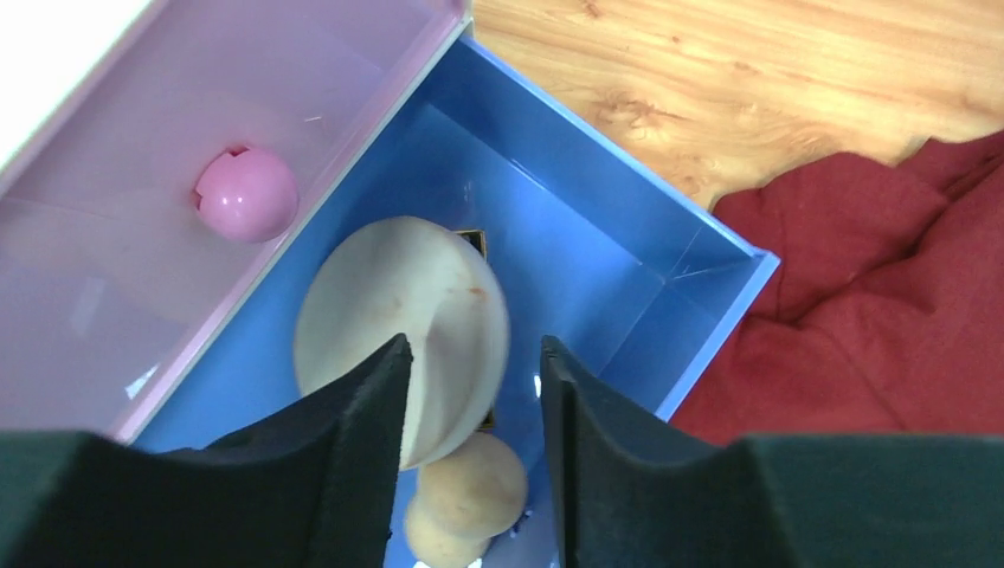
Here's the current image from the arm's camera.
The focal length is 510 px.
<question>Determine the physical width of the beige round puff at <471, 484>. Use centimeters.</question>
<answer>3.4 centimetres</answer>
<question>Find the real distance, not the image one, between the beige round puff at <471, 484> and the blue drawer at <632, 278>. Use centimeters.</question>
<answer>10.7 centimetres</answer>
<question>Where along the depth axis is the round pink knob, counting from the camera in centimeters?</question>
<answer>9.4 centimetres</answer>
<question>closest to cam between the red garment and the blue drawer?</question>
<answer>The blue drawer</answer>
